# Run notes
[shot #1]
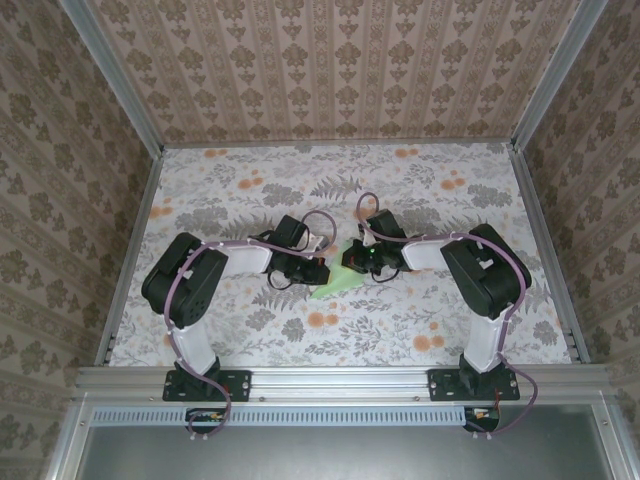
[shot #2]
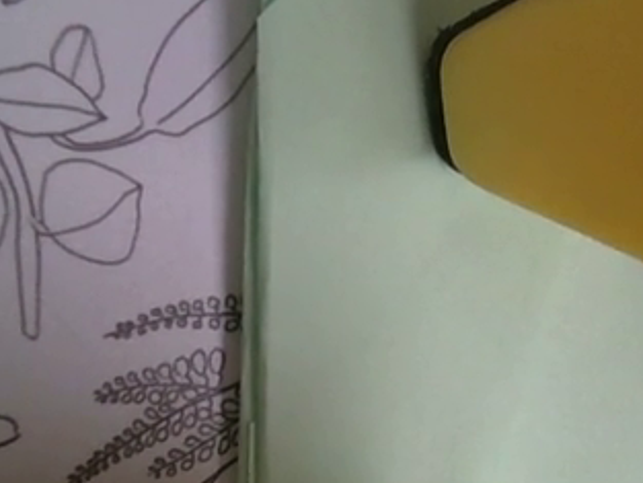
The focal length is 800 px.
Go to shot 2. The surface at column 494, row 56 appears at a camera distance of 3.2 in.
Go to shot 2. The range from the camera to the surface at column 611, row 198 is 2.9 in.
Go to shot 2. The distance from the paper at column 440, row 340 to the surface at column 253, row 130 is 1.3 in.
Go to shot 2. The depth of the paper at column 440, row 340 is 3.7 in.
